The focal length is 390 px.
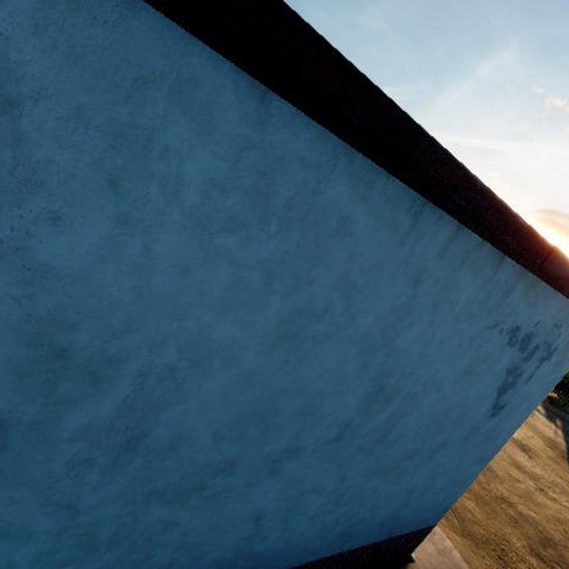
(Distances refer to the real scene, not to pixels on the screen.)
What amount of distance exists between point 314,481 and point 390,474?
1.26m

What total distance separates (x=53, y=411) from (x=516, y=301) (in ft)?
12.6

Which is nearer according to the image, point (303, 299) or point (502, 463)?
point (303, 299)

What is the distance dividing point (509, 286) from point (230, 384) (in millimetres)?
2663

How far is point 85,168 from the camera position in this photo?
1.49 m

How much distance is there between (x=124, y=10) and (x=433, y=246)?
220cm

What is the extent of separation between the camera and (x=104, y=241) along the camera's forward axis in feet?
5.44

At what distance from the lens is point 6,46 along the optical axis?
123 centimetres

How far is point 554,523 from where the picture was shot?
33.5ft

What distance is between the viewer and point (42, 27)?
4.10ft

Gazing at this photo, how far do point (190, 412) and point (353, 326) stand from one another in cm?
122

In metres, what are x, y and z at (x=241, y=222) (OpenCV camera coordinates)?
(-0.21, -0.30, 1.93)

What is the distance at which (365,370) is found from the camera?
10.2 ft

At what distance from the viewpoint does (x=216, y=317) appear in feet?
7.02

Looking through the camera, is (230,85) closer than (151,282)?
Yes

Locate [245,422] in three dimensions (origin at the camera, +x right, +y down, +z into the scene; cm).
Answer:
(-27, 96, 271)

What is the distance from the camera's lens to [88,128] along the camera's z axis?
4.71ft

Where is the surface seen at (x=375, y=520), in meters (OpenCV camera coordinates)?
(1.16, 2.99, 4.95)

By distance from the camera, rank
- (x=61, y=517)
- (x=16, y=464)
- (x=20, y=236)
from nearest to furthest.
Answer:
(x=20, y=236) < (x=16, y=464) < (x=61, y=517)

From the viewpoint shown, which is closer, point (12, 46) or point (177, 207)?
point (12, 46)

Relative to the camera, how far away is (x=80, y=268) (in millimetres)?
1666

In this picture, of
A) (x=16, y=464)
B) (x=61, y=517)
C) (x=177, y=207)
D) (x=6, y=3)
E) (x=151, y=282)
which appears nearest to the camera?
(x=6, y=3)

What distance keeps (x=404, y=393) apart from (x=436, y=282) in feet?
3.93
